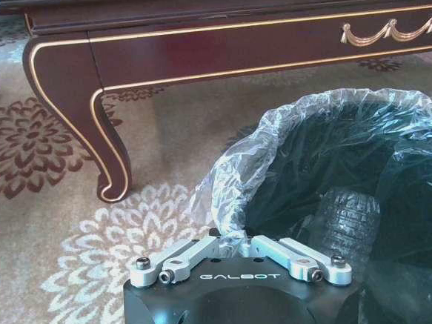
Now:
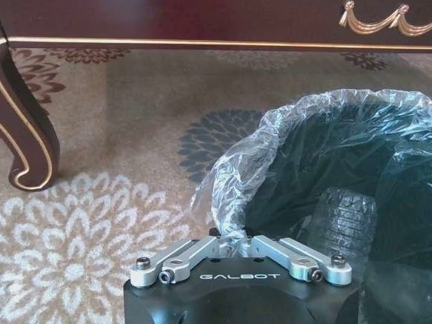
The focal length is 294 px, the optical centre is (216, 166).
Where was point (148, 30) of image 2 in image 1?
[196, 68]
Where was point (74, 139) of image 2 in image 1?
[137, 160]
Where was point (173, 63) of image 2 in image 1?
[205, 90]
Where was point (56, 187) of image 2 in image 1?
[130, 198]
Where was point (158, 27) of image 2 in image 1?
[204, 66]
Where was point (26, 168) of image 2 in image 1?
[109, 184]
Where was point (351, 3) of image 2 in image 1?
[347, 25]
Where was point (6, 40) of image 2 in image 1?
[102, 90]
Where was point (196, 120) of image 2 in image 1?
[233, 134]
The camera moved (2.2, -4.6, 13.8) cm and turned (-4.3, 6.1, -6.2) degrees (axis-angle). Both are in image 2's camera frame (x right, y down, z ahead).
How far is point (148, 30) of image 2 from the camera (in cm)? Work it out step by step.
Match in image 1: (196, 68)
Lens distortion: small
Corrected for the turn = (196, 68) rotated by (4.3, -6.1, 6.2) degrees = (176, 38)
Shift in x = 176 - 148 = 28 px
Pixels from centre = 176 - 216 = -40 px
Depth = (focal length · move right - pixels from centre · move ahead) / shift = (294 · 2.2 - (-40) · 13.8) / 28 = (646.8 - (-552)) / 28 = 1198.8 / 28 = 42.8 cm
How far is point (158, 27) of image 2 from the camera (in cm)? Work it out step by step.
Match in image 1: (204, 66)
Lens distortion: small
Corrected for the turn = (204, 66) rotated by (4.3, -6.1, 6.2) degrees = (184, 37)
Shift in x = 184 - 158 = 26 px
Pixels from centre = 184 - 216 = -32 px
Depth = (focal length · move right - pixels from centre · move ahead) / shift = (294 · 2.2 - (-32) · 13.8) / 26 = (646.8 - (-441.6)) / 26 = 1088.4 / 26 = 41.9 cm
